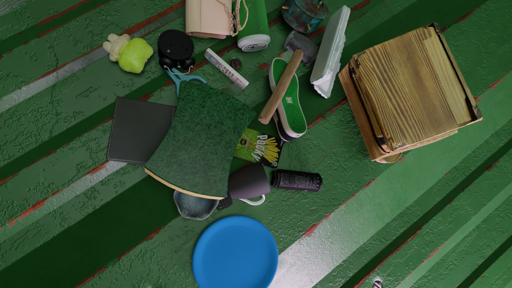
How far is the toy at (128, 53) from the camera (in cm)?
90.3
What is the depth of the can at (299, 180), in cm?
98.8
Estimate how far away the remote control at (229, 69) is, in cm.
96.0
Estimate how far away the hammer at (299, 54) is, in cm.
94.5
